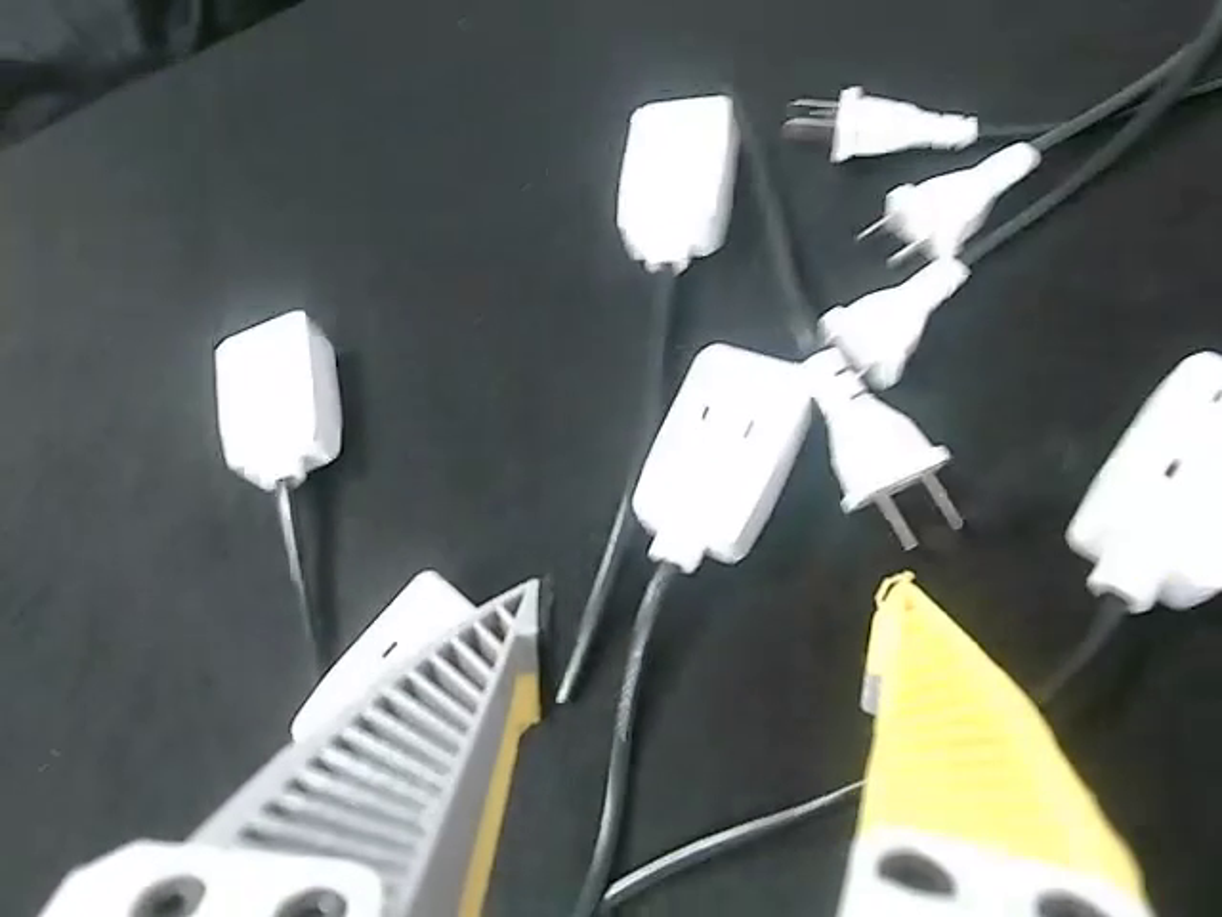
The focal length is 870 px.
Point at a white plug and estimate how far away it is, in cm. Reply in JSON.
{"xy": [718, 463], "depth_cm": 20.8}
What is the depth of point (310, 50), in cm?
36.2
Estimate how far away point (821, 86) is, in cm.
28.1
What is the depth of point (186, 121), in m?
0.362
